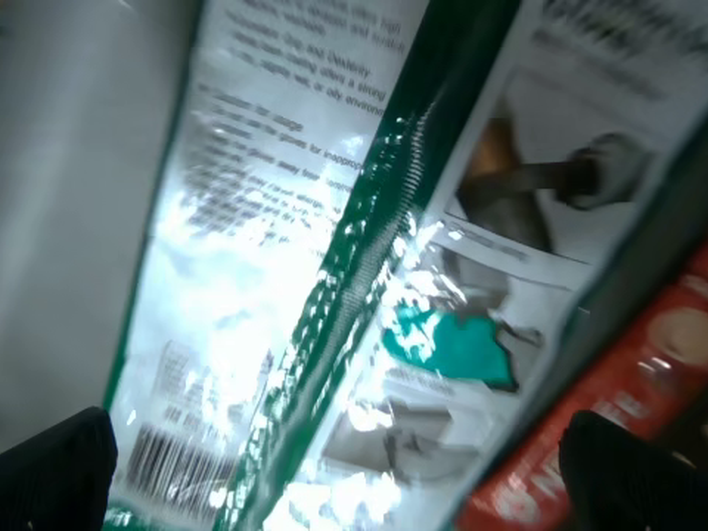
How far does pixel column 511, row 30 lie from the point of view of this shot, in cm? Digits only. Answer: 11.2
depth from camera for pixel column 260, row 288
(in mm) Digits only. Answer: 141
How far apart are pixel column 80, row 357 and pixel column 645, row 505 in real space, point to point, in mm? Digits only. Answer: 161
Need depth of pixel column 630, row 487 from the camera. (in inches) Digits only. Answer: 3.0
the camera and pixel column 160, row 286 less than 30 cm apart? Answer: Yes.
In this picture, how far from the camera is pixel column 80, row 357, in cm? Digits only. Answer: 15.8
